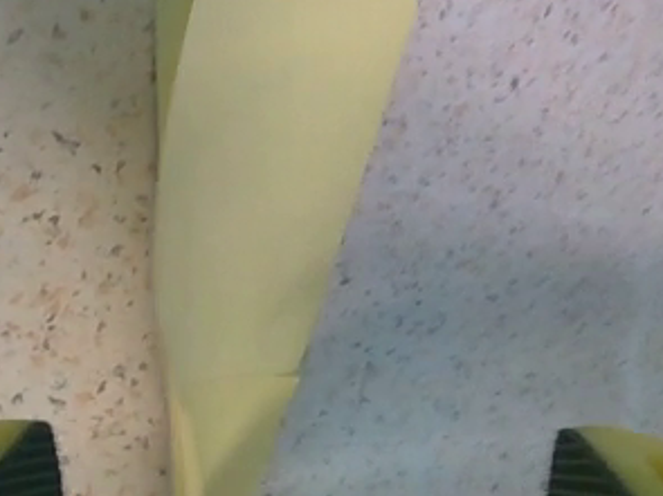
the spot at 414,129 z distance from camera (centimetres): 24.8
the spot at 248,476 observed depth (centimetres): 22.9
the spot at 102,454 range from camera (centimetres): 20.0
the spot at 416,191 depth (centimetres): 25.3
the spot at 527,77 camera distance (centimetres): 27.8
